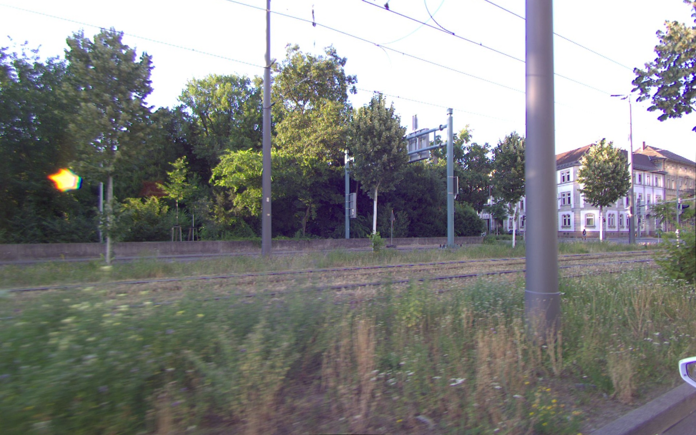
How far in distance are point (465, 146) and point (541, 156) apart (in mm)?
61660

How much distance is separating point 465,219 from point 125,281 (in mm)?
32135

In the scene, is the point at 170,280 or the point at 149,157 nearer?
the point at 170,280

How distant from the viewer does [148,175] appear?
3408cm

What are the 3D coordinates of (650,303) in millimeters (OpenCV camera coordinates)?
(4758, 1277, 5659)

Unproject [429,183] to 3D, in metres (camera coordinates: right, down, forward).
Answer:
(7.58, -3.42, 34.59)

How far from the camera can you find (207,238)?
2267 cm

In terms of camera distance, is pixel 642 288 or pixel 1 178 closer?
pixel 642 288

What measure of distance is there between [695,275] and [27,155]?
27.1 m

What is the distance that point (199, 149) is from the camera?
127 feet

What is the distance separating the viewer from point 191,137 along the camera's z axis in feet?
133

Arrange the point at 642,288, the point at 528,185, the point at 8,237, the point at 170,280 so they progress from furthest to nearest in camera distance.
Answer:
the point at 8,237
the point at 170,280
the point at 642,288
the point at 528,185

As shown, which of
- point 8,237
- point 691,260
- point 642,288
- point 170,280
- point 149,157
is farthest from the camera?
point 149,157

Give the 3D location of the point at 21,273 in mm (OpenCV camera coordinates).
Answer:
(-8118, 1272, 8797)

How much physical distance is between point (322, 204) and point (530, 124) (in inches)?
1127

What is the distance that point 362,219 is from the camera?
31.7 metres

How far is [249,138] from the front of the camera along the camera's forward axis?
3812cm

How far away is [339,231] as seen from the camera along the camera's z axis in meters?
30.2

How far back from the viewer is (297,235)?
86.4 feet

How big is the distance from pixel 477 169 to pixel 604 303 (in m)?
59.9

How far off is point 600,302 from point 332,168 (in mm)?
27200

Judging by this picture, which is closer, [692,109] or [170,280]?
[692,109]

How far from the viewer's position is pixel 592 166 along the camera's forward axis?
25904 mm
